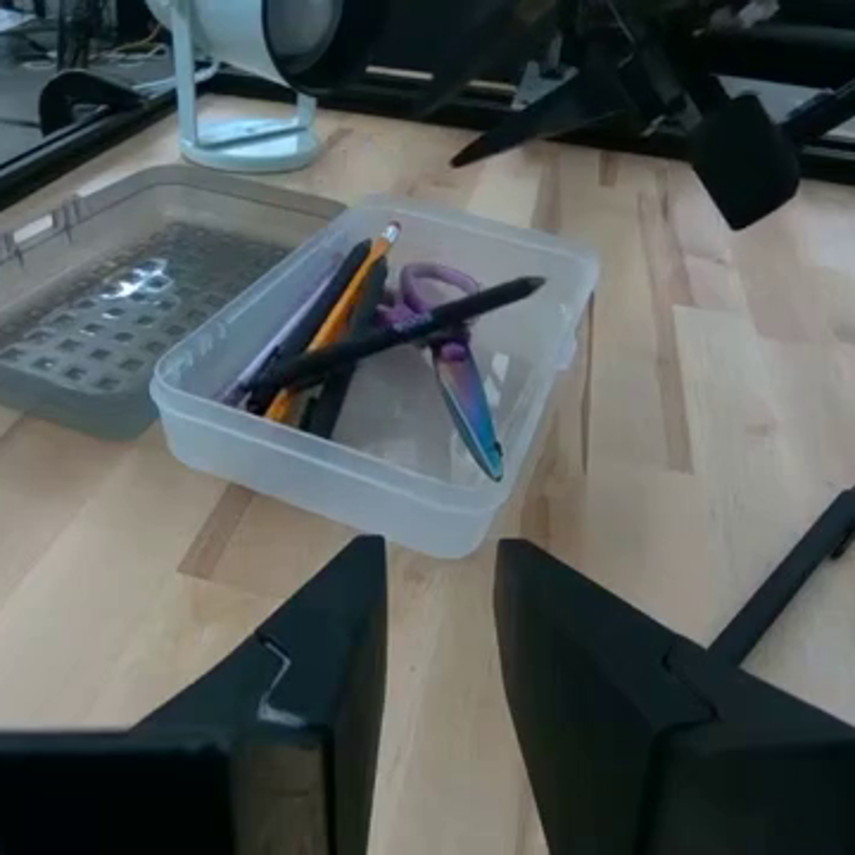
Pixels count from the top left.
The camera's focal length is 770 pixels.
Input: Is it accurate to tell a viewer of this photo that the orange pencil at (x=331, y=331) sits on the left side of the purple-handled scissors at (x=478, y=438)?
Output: yes
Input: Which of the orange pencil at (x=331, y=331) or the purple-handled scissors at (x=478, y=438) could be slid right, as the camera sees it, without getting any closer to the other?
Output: the purple-handled scissors
